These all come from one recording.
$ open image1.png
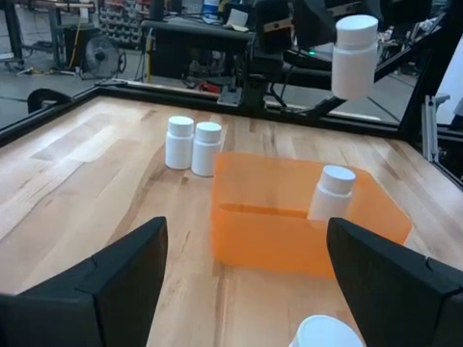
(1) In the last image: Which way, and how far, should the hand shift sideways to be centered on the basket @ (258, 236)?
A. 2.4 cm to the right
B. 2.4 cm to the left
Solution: A
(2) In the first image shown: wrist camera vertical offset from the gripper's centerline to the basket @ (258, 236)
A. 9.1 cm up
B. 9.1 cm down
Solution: B
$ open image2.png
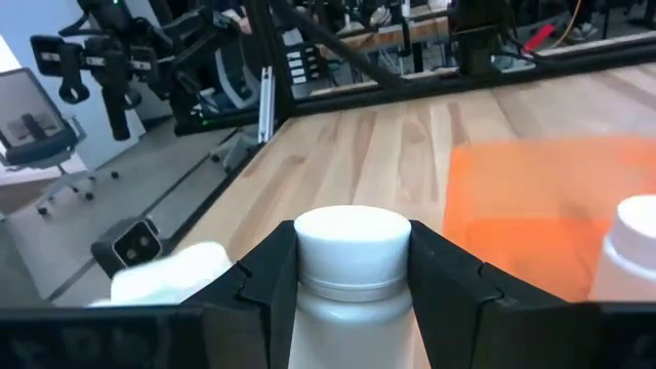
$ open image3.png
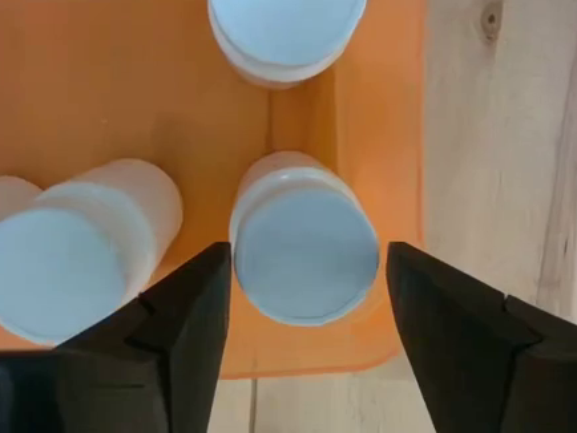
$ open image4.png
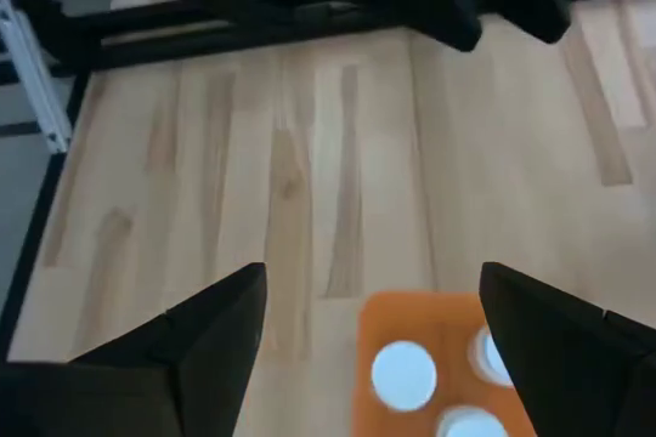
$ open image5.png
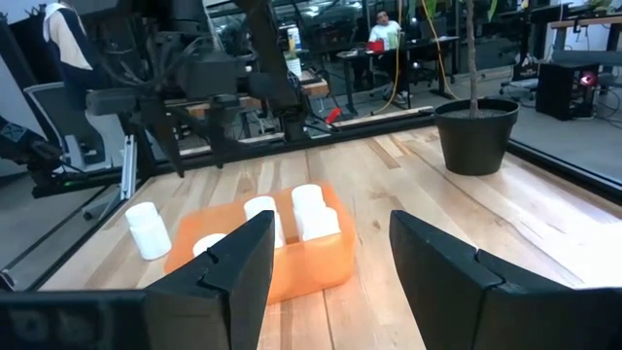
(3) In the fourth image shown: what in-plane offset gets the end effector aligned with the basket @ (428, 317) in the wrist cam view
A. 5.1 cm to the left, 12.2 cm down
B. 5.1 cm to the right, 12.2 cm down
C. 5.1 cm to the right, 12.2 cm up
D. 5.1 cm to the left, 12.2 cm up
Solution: B
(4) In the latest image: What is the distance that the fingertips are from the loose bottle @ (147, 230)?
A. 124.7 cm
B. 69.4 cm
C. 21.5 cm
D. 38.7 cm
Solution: D
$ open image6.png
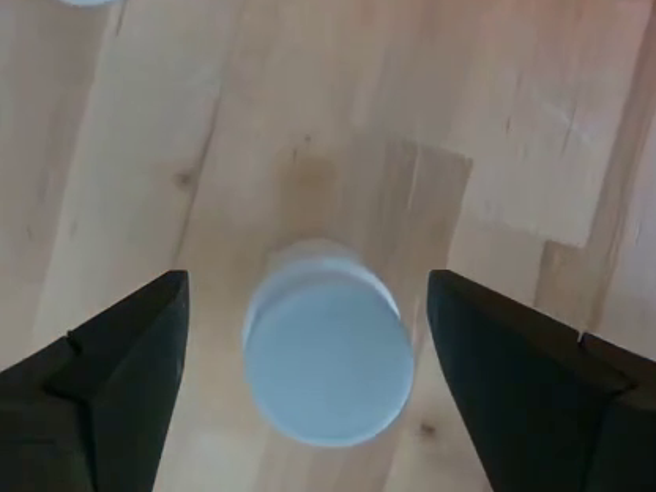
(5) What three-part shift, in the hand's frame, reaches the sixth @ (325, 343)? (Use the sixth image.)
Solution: 0.0 cm to the right, 0.4 cm down, 1.0 cm back
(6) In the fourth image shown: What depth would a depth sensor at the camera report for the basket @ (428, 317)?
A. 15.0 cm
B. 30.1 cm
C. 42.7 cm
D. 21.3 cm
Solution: B
